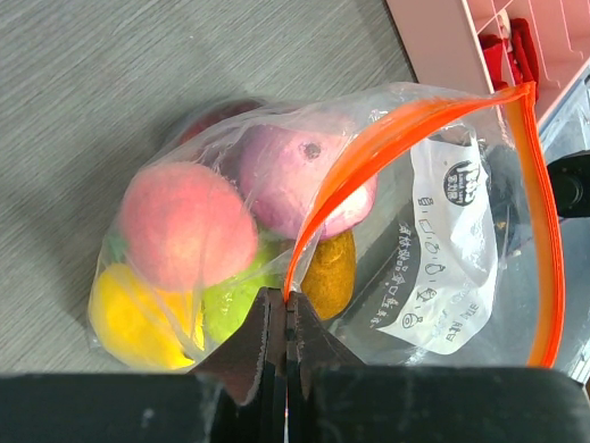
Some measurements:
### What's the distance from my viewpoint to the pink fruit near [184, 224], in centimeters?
22.3 cm

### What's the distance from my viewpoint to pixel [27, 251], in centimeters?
27.5 cm

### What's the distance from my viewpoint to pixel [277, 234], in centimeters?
24.1 cm

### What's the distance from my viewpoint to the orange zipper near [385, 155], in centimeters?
12.9 cm

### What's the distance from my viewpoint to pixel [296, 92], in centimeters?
38.0 cm

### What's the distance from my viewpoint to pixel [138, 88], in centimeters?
30.4 cm

